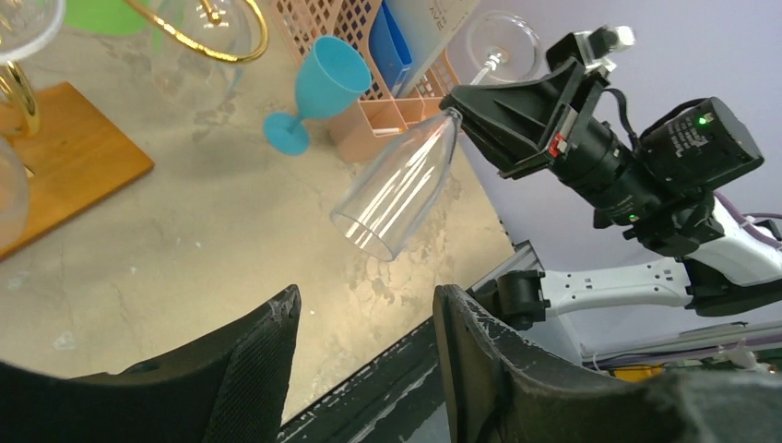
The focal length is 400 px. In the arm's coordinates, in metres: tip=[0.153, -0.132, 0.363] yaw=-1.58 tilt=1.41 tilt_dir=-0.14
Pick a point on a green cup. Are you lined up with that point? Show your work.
Green cup: at (107, 17)
Spot straight below the gripper: (169, 393)
Offset right in the image ~ -0.148 m
Offset up in the image ~ 0.240 m
Image right, in the arm's axes = (cos(yaw), sin(yaw)) = (cos(-1.58), sin(-1.58)) = (-0.009, -1.000)
Image up, in the arm's axes = (-sin(yaw), cos(yaw)) = (1.000, -0.009)
Move = offset right * image right + offset up * image up = -0.148 * (-0.009, -1.000) + 0.240 * (1.000, -0.009) = (0.241, 0.146) m
Goal = tip + move = (0.153, -0.132) + (0.241, 0.146) = (0.394, 0.014) m
Distance to move = sqrt(0.241**2 + 0.146**2) = 0.282 m
Lined up (within 0.02 m)? 0.282 >= 0.02, so no
